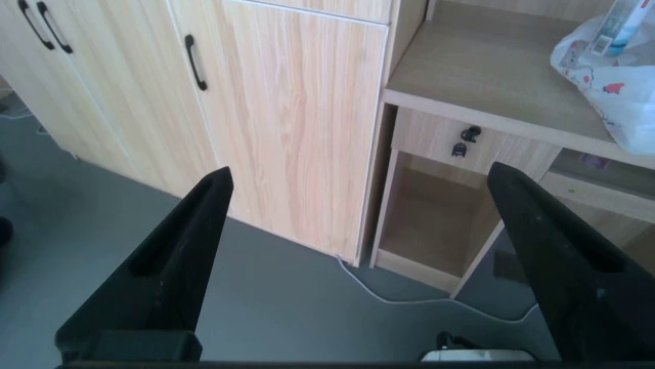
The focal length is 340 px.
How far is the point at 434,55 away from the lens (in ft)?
2.088

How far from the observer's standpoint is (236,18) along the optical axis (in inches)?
22.53

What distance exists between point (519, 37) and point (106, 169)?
128.8 centimetres

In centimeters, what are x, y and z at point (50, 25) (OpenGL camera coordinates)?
(-60.8, 36.9, -75.2)

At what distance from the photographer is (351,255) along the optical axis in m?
0.961

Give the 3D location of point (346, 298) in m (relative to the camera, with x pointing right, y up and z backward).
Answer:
(0.062, -0.309, -0.970)

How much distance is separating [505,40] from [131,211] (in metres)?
1.139

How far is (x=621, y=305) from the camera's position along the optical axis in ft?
0.235

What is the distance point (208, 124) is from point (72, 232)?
2.088 feet

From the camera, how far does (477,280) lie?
1007mm

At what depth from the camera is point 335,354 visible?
2.899 feet

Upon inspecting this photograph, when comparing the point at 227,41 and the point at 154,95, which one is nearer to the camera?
the point at 227,41

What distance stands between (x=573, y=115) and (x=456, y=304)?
2.045 ft

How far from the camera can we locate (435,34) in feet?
2.257

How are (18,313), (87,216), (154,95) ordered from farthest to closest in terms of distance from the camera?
(87,216)
(18,313)
(154,95)

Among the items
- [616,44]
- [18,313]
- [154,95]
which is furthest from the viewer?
[18,313]

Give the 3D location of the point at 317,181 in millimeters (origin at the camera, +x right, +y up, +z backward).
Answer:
(-16, 21, -789)

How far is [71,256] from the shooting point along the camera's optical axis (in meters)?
0.997

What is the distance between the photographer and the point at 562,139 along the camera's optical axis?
51.4cm

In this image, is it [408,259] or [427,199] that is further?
[427,199]

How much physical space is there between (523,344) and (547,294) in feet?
3.309

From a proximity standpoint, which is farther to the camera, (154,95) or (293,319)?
(293,319)

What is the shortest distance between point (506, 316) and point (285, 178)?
724mm
